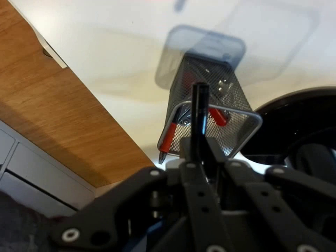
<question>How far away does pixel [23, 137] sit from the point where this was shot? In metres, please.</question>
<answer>1.663m.</answer>
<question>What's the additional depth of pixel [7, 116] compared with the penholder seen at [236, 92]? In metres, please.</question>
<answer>1.212m.</answer>
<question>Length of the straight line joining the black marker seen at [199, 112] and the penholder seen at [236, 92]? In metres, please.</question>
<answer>0.174m.</answer>
